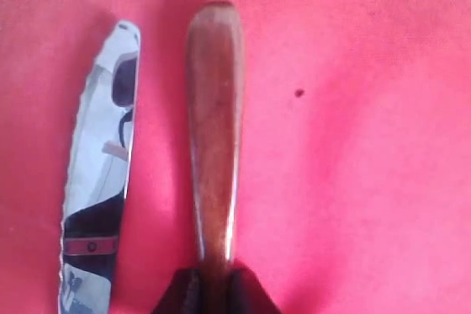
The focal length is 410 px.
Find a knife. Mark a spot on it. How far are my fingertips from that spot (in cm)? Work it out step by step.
Where the fingertips would meet: at (217, 302), depth ≈ 12.0 cm
Knife: at (96, 219), depth ≈ 11.2 cm
Forward = object depth − fingertip depth = 11.2 − 12.0 = -0.8 cm
Right of the fingertips ≈ -3.3 cm
Down from the fingertips ≈ -2.5 cm
Straight-line distance = √(forward² + right² + down²) = √((-0.8)² + (-3.3)² + (-2.5)²) = 4.2 cm
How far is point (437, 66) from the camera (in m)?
0.103
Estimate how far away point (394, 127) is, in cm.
10.7
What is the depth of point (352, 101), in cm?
10.5
